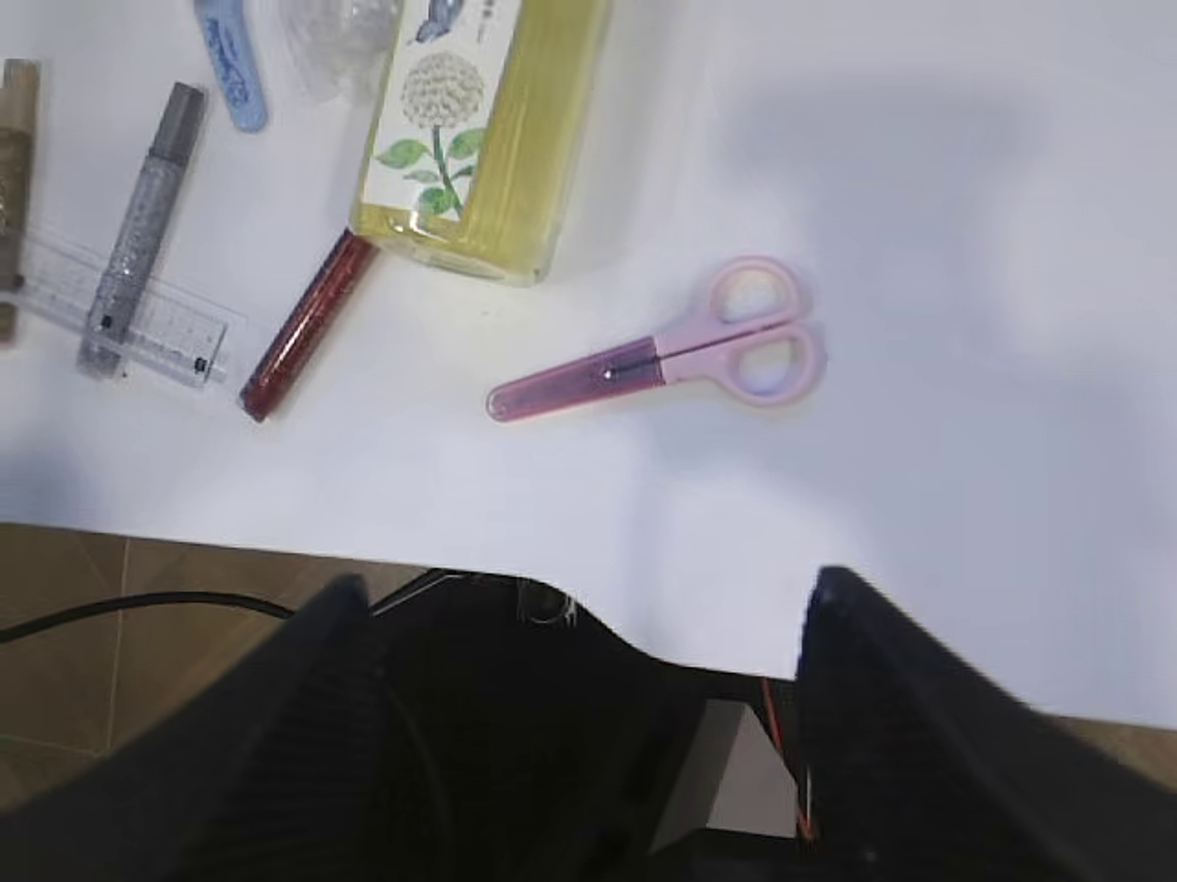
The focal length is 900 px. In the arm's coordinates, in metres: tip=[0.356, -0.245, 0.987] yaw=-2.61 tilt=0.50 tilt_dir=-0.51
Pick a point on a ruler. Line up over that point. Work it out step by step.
Ruler: at (127, 304)
Going straight down, the gripper lands at: (729, 475)
Gap right in the picture: about -0.254 m
Gap up in the picture: about 0.071 m
Picture right, in the arm's axes = (cos(yaw), sin(yaw)) = (cos(-2.61), sin(-2.61)) = (-0.862, -0.507)
Picture up, in the arm's axes = (-sin(yaw), cos(yaw)) = (0.507, -0.862)
Move = gap right * picture right + gap up * picture up = -0.254 * (-0.862, -0.507) + 0.071 * (0.507, -0.862) = (0.255, 0.068) m
New position = tip + move = (0.356, -0.245) + (0.255, 0.068) = (0.611, -0.177) m
Distance to move = sqrt(0.255^2 + 0.068^2) = 0.264 m
Lined up already (within 0.02 m)? 0.264 >= 0.02, so no
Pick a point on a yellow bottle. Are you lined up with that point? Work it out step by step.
Yellow bottle: at (479, 129)
Going straight down, the gripper lands at: (729, 475)
Gap right in the picture: about -0.074 m
Gap up in the picture: about 0.115 m
Picture right, in the arm's axes = (cos(yaw), sin(yaw)) = (cos(-2.61), sin(-2.61)) = (-0.862, -0.507)
Picture up, in the arm's axes = (-sin(yaw), cos(yaw)) = (0.507, -0.862)
Move = gap right * picture right + gap up * picture up = -0.074 * (-0.862, -0.507) + 0.115 * (0.507, -0.862) = (0.122, -0.062) m
New position = tip + move = (0.356, -0.245) + (0.122, -0.062) = (0.478, -0.307) m
Distance to move = sqrt(0.122^2 + (-0.062)^2) = 0.137 m
Lined up (within 0.02 m)? 0.137 >= 0.02, so no
